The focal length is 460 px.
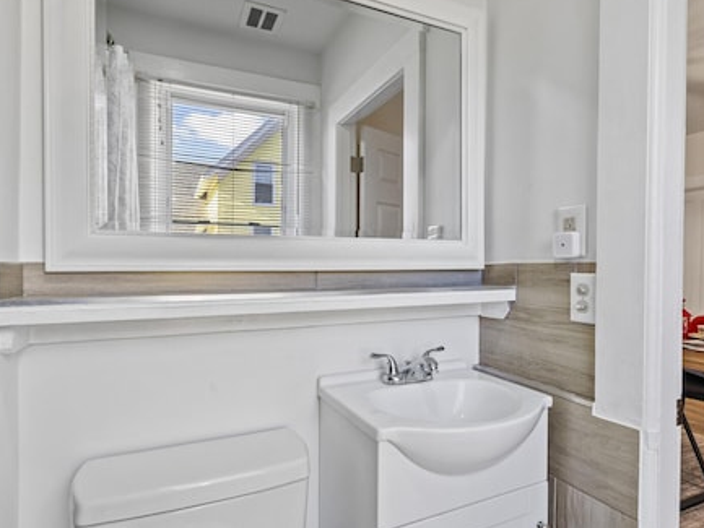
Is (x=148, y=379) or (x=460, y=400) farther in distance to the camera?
(x=460, y=400)

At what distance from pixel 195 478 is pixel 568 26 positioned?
4.61 feet

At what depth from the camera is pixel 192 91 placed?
3.81 ft

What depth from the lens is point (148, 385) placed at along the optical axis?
110 centimetres

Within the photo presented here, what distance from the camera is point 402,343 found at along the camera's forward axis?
4.59 ft

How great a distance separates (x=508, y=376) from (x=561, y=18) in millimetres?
1005

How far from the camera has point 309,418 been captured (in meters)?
1.26

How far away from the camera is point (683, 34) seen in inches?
38.0

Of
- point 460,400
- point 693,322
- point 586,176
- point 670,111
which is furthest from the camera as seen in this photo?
point 693,322

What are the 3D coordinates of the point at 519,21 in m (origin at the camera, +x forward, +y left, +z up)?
(1.33, -0.50, 0.71)

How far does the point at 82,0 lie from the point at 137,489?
3.34 feet

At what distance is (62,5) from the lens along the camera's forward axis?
0.99m

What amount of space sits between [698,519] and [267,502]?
216 centimetres

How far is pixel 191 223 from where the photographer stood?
113cm

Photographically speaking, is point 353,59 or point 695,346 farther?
point 695,346

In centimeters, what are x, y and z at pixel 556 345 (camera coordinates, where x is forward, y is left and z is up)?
(119, -55, -22)

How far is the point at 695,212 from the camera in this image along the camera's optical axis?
4233 mm

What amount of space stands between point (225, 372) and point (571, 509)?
0.95 metres

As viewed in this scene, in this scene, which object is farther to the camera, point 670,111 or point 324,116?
point 324,116

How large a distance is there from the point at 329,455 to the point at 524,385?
0.58 meters

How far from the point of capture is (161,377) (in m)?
1.11

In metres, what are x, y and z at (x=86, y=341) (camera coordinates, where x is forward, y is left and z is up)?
(1.04, 0.58, -0.17)

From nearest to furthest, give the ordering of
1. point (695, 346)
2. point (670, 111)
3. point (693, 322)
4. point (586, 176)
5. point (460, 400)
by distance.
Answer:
point (670, 111), point (586, 176), point (460, 400), point (695, 346), point (693, 322)
